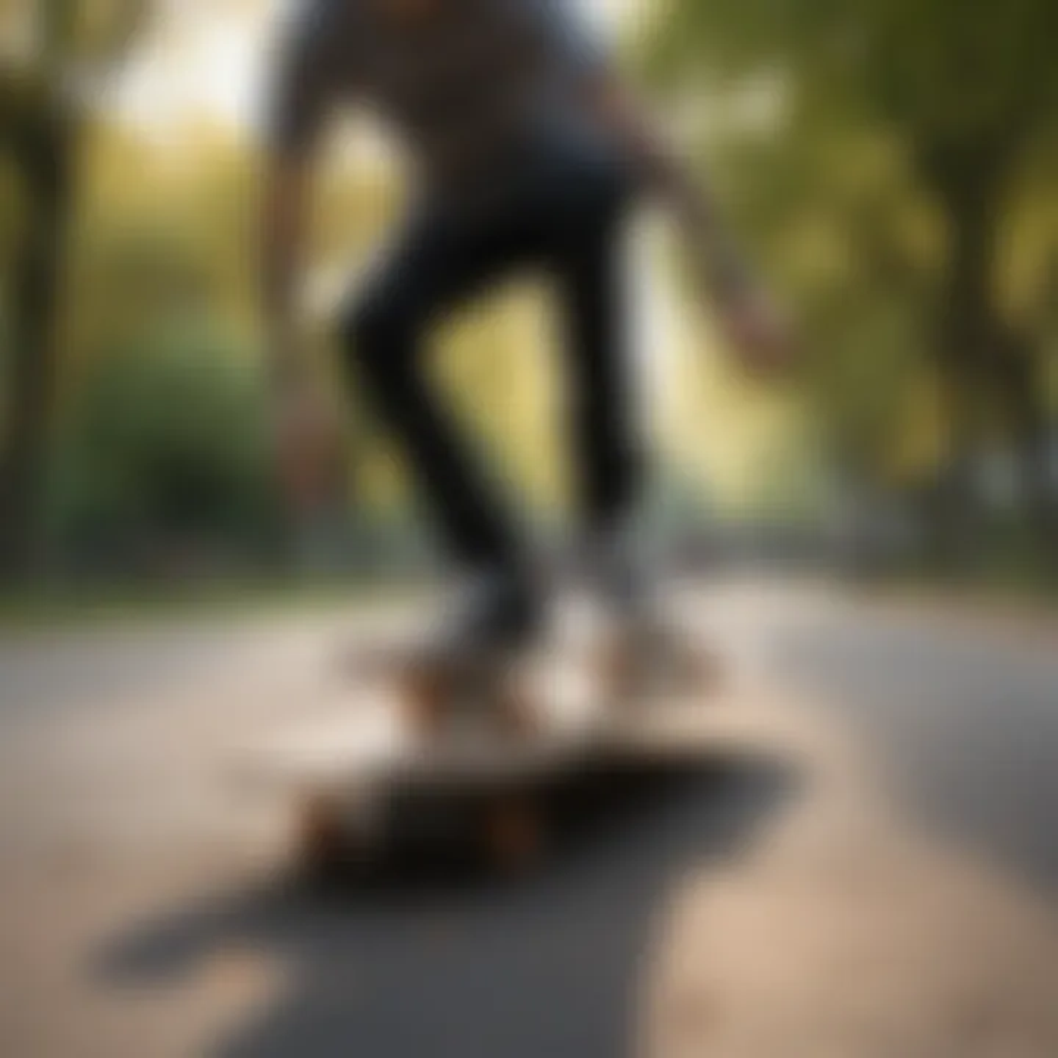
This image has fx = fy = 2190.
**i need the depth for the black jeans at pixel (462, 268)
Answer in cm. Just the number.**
286

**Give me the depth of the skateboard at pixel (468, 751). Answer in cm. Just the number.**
292

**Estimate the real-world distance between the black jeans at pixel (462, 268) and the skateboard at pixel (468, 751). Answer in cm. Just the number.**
64

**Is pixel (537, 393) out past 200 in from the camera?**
no

